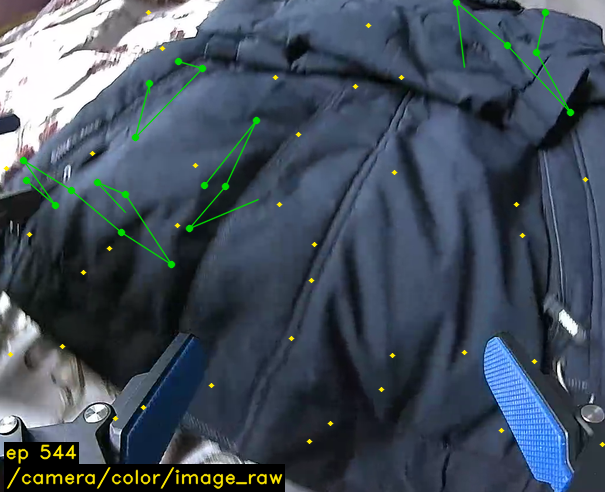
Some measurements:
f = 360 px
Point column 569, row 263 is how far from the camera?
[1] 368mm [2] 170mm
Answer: 2
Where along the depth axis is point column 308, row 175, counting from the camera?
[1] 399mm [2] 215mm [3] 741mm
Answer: 2
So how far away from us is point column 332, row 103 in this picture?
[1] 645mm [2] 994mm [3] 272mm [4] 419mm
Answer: 3
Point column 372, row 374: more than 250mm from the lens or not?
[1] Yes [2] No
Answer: 2
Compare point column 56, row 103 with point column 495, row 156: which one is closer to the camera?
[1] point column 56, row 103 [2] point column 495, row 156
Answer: 2
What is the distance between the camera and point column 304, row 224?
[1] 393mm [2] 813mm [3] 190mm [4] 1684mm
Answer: 3
